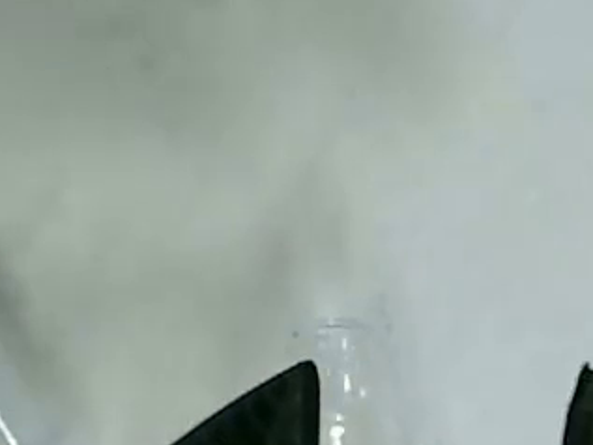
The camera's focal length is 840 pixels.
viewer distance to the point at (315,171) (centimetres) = 17.8
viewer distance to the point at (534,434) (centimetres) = 19.5
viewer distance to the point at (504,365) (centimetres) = 19.1
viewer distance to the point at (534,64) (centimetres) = 18.5
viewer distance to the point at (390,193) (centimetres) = 18.1
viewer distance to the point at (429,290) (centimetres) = 18.6
